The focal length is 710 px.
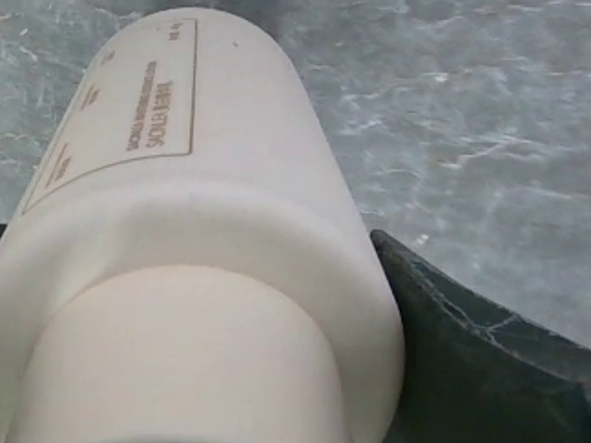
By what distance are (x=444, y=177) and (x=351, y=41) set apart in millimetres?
73

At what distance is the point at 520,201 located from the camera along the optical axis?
0.313m

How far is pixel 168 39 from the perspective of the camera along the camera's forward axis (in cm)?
17.3

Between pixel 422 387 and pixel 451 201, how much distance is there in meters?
0.200

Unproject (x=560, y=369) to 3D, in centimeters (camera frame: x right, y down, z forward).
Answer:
(3.0, 1.6, 8.6)

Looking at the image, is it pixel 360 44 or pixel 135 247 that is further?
pixel 360 44

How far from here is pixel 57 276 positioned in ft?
0.330

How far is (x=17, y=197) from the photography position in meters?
0.259

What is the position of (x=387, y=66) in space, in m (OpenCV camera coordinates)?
(0.033, -0.058, 0.267)

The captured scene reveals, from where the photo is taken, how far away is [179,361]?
0.086m

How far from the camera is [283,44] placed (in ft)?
0.830

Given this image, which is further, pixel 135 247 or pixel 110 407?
pixel 135 247

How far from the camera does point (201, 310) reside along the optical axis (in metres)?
0.094

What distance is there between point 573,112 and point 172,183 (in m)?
0.233

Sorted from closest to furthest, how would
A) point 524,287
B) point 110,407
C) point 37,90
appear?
point 110,407, point 37,90, point 524,287

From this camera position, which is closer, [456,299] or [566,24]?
[456,299]

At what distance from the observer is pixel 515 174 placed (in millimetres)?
305

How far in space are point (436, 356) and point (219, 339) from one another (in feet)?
0.111

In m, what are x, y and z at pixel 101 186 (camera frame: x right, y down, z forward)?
(-0.029, -0.005, 0.104)

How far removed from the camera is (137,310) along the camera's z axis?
0.305ft

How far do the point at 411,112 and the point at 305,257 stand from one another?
0.184 m

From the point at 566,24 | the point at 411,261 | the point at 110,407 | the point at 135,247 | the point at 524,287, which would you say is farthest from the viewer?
the point at 524,287

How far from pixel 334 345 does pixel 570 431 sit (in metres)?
0.043
